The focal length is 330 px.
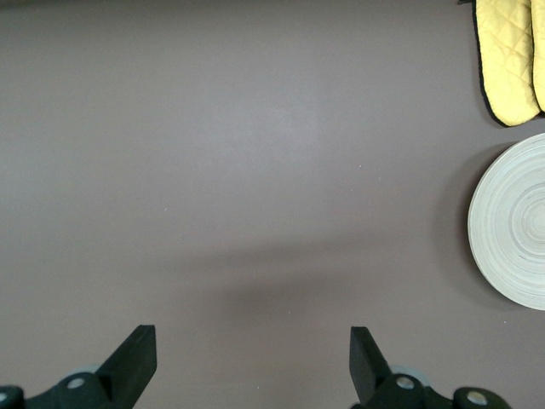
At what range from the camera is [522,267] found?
22.09 inches

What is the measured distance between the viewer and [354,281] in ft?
1.883

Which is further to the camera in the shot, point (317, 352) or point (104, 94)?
point (317, 352)

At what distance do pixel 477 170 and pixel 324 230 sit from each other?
10.99 inches

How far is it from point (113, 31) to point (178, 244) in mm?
365

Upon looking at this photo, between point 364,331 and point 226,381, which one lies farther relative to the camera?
point 226,381

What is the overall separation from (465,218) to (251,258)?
37.5 cm

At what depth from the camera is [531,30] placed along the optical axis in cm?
51.9

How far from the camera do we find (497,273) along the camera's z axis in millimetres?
558

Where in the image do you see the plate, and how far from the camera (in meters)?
[514, 221], 0.552 meters

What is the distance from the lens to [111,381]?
0.114 meters

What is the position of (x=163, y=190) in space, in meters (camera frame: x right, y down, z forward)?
(-0.189, -0.030, 0.554)

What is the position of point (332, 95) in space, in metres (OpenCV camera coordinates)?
(0.095, -0.186, 0.545)

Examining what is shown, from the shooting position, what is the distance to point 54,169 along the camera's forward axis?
550mm

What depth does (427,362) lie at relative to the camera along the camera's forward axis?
0.589 metres

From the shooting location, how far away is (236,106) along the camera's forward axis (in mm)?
545

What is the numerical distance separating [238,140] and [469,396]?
499mm
